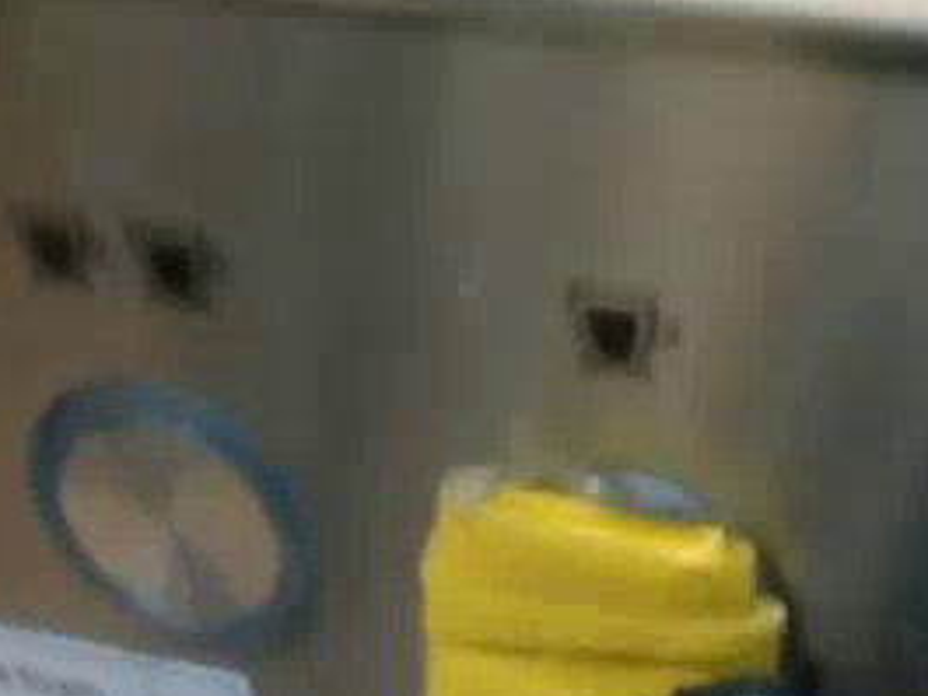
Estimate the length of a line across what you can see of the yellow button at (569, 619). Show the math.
Physical size: about 2.2 cm
Endpoints: (421, 619), (789, 619)
Size in the image = 789 - 421 = 368 px
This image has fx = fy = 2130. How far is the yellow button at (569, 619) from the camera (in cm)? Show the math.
Depth = focal length * physical size / size in the image = 2130 * 2.2 / 368 = 12.7 cm
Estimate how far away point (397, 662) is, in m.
0.136
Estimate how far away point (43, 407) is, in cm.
13.4
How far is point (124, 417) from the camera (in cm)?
13.3
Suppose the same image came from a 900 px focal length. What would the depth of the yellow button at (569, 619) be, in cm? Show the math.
Depth = focal length * physical size / size in the image = 900 * 2.2 / 368 = 5.4 cm
